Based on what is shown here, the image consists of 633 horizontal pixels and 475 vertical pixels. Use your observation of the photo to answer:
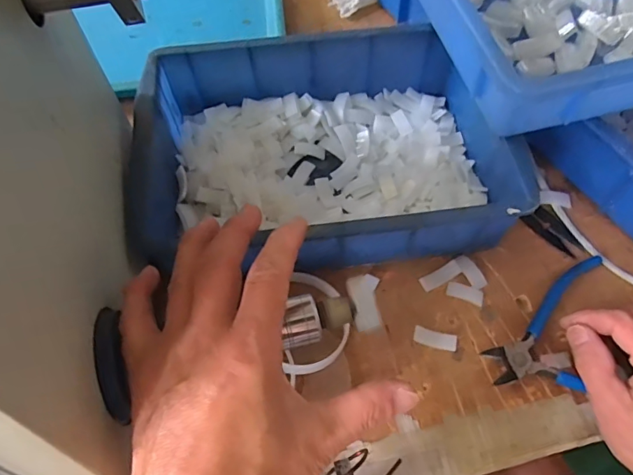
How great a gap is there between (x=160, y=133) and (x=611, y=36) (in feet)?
1.252

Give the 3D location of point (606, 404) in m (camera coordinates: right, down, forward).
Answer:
(0.193, 0.111, 0.315)

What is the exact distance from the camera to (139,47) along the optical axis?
534mm

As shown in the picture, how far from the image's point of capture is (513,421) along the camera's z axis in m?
0.346

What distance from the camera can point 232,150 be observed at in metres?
0.425

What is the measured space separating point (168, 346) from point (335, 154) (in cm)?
27.7

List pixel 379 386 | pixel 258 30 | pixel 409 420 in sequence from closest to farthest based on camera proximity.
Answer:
pixel 379 386
pixel 409 420
pixel 258 30

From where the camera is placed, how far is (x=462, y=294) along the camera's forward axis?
0.392 m

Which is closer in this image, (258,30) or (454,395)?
(454,395)

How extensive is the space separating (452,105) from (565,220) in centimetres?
15.3

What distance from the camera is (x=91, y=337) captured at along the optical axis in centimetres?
23.6

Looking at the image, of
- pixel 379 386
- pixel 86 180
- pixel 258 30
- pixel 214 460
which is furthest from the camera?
pixel 258 30

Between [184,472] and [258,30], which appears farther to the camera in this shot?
[258,30]

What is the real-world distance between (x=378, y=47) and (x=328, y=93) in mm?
66

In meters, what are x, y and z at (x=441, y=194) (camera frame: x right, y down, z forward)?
(0.104, -0.036, 0.399)

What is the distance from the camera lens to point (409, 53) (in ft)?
1.475

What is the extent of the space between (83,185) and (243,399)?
0.529 feet

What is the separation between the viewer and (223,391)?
200 mm

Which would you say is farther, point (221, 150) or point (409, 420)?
point (221, 150)

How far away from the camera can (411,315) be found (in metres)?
0.388

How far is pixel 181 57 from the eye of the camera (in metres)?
0.425

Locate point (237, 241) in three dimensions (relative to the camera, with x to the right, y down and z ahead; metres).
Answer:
(-0.041, 0.002, 0.249)

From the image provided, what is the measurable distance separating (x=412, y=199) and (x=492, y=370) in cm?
15.2
